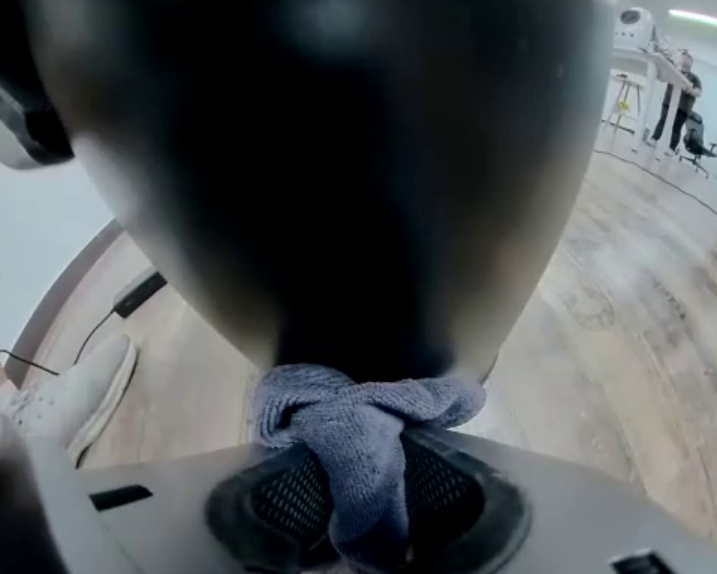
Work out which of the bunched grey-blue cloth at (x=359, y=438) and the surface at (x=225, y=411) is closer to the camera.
bunched grey-blue cloth at (x=359, y=438)
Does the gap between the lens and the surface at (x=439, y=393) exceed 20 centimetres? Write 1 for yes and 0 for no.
0
